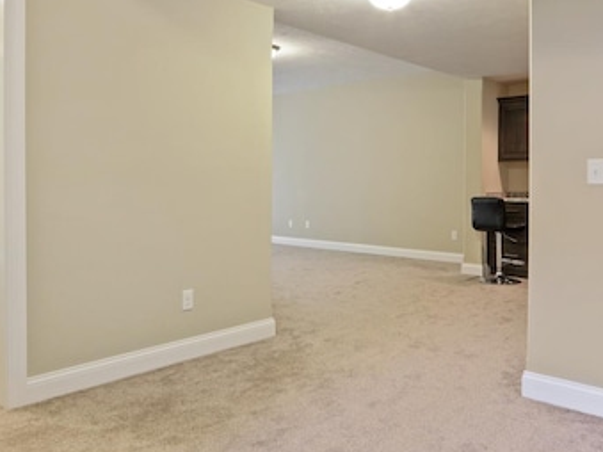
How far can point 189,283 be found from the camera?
136 inches

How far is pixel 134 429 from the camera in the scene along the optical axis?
2.52 m

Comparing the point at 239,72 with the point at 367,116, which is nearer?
the point at 239,72

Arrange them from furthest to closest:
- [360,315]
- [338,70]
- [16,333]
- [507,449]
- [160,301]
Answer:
[338,70] → [360,315] → [160,301] → [16,333] → [507,449]

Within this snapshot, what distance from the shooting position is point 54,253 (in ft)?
9.39

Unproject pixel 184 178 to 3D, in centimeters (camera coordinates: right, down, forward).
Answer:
(-71, -30, 338)

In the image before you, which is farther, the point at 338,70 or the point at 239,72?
the point at 338,70

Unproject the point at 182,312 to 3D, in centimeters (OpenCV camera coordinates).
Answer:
(-71, 51, 342)

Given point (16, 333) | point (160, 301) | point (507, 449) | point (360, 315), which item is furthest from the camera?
point (360, 315)

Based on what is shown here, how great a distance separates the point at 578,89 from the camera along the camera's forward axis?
2.53m

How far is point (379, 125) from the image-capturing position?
25.3ft

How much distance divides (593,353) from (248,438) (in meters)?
1.63

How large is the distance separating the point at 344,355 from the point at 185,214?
1.31 meters

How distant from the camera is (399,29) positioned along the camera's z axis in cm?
425

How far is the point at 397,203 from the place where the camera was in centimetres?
757

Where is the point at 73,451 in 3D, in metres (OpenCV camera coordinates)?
(-0.90, 0.88, 2.34)

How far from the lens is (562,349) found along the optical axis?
270 cm

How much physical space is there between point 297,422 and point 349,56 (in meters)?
4.51

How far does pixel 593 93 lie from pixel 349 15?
1957mm

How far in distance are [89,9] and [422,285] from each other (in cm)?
403

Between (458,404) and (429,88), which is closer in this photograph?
(458,404)

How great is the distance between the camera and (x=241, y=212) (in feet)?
12.2

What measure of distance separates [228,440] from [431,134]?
221 inches
